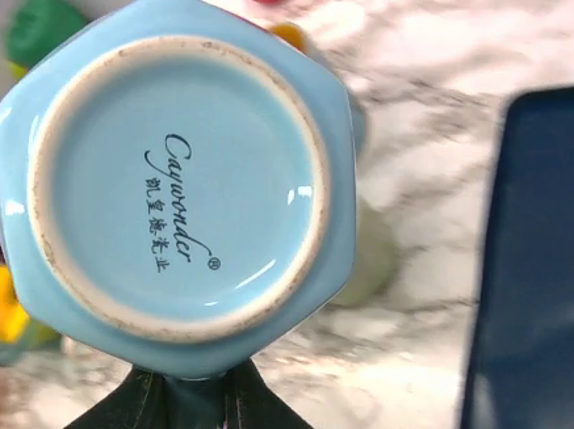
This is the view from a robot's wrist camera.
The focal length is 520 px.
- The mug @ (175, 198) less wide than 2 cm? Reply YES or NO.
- NO
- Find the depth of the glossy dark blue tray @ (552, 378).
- ~32.3 cm
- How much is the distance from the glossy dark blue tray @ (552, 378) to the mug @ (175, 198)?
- ~33.4 cm
